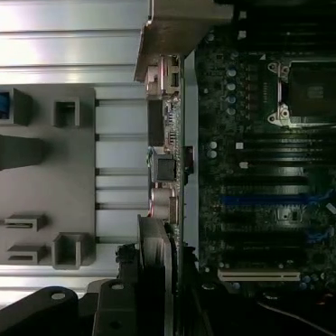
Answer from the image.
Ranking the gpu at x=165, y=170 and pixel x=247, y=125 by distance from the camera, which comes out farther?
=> Pixel x=247, y=125
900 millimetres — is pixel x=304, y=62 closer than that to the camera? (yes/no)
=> Yes
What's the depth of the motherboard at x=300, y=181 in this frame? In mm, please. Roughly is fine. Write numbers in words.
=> Three hundred ninety-nine millimetres
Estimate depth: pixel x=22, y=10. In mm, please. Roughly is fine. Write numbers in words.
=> Three hundred eighty-seven millimetres
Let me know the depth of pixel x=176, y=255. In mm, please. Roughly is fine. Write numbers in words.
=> One hundred thirty-four millimetres
